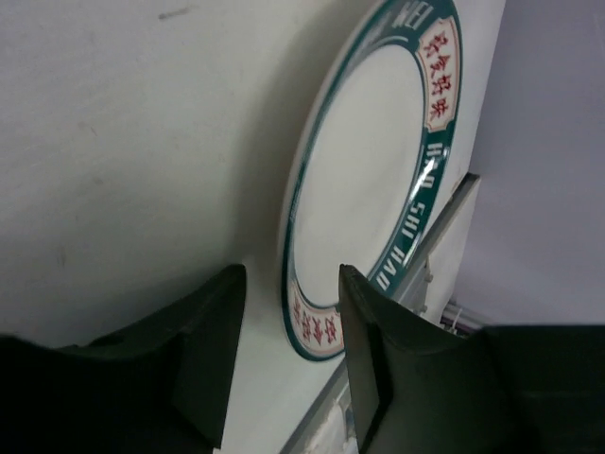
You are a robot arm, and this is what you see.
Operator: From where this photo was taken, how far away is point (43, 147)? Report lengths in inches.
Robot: 3 in
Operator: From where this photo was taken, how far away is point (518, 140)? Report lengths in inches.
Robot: 19 in
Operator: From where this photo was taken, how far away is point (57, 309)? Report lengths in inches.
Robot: 3 in
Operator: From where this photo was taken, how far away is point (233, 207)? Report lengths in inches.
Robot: 5 in
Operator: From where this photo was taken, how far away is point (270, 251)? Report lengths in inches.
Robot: 6 in
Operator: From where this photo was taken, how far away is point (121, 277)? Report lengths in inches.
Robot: 4 in
